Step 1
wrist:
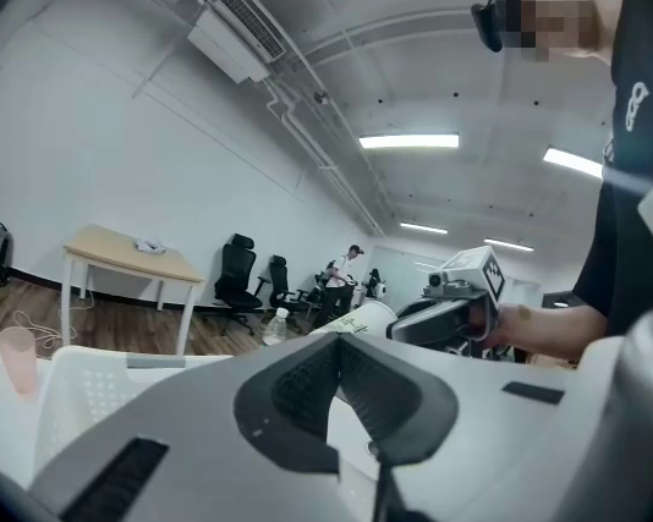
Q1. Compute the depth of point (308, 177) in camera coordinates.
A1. around 3.19 metres

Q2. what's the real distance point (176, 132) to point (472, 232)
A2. around 6.44 metres

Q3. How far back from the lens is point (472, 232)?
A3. around 4.28 metres

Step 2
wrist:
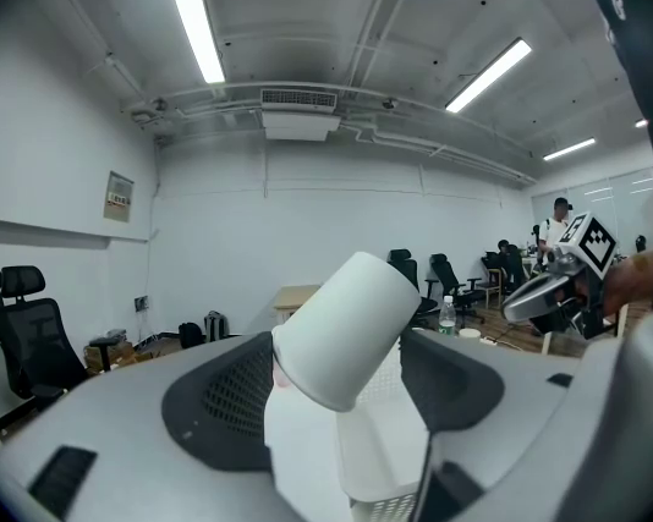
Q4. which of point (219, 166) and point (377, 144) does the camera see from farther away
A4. point (377, 144)

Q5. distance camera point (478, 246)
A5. around 3.03 metres

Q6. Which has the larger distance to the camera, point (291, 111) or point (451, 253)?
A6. point (451, 253)

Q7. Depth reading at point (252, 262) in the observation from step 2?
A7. around 2.42 metres

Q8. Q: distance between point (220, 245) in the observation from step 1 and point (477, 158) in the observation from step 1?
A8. around 4.23 metres

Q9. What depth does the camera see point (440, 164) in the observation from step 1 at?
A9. around 2.83 metres

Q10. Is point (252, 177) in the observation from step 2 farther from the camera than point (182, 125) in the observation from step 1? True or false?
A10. true

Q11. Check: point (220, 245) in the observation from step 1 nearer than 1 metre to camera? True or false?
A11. false

